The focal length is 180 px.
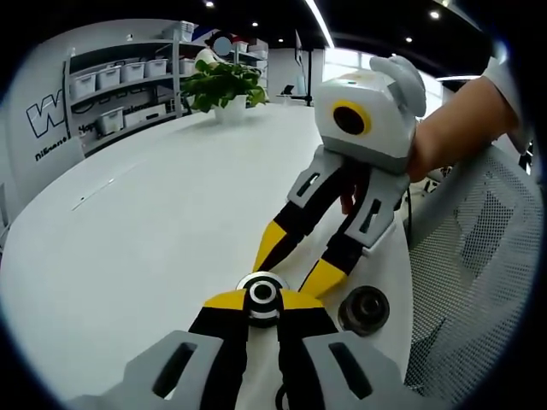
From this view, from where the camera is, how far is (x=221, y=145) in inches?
17.71

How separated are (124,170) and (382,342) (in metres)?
0.580

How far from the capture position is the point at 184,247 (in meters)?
0.178

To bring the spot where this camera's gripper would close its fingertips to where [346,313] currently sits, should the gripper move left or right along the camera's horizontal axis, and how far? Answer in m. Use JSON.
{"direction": "right", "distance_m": 0.054}

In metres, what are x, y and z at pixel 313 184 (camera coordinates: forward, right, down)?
(0.151, 0.037, -0.021)

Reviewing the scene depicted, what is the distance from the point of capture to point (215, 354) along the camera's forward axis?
46 millimetres

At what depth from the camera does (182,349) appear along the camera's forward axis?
4.7 cm

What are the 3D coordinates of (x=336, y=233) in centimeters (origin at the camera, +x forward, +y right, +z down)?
(12.7, 4.9, 1.8)

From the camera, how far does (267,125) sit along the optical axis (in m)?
0.652

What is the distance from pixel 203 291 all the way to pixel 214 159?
0.300 metres

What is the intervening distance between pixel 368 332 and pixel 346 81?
0.573 ft

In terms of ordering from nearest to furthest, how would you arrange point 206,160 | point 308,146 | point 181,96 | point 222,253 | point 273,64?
point 222,253
point 206,160
point 308,146
point 181,96
point 273,64

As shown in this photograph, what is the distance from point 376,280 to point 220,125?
2.398 feet

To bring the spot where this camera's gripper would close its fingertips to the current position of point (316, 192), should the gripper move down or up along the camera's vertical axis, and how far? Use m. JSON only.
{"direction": "up", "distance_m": 0.072}

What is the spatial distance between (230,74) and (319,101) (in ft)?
2.143

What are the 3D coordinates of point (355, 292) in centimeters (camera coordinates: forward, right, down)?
(12.1, 6.8, 6.7)

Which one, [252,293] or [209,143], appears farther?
[209,143]

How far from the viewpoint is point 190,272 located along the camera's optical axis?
15.3 centimetres

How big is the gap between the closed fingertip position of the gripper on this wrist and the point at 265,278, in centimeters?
2.0

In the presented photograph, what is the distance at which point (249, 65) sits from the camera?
3.379 meters

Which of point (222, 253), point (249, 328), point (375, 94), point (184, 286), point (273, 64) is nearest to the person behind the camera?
point (375, 94)

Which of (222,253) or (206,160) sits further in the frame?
(206,160)

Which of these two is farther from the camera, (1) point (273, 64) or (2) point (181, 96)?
(1) point (273, 64)

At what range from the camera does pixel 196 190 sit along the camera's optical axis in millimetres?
268

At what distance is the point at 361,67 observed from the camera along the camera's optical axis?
341.5cm

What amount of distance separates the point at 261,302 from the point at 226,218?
127 millimetres

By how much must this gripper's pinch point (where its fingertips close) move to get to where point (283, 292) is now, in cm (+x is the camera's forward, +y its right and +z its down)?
(-1.5, 0.4, -0.8)
